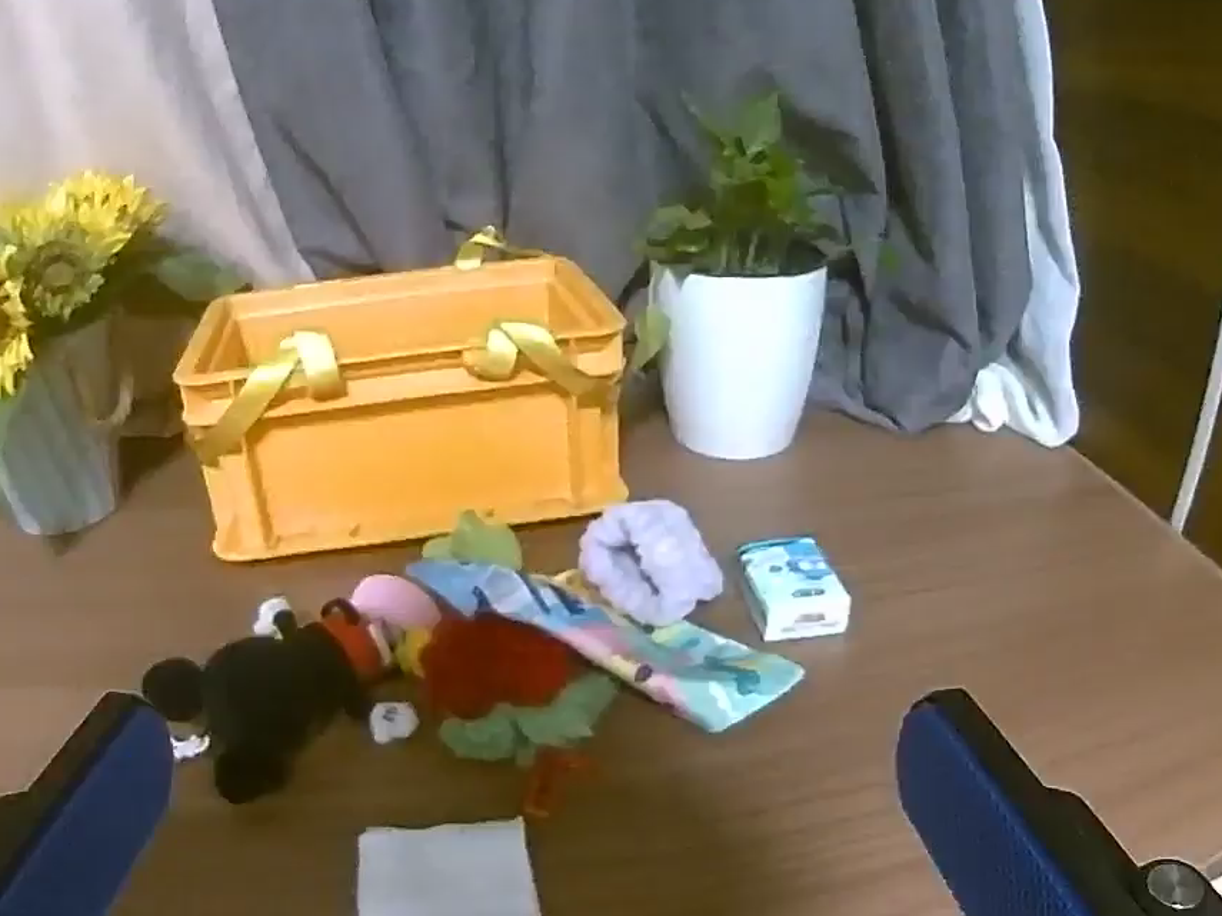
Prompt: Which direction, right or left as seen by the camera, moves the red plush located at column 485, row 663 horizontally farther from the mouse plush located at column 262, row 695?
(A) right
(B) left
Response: A

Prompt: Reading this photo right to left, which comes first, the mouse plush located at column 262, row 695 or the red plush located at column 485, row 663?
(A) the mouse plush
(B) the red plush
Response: B

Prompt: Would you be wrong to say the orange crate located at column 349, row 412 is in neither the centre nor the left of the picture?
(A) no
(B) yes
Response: B

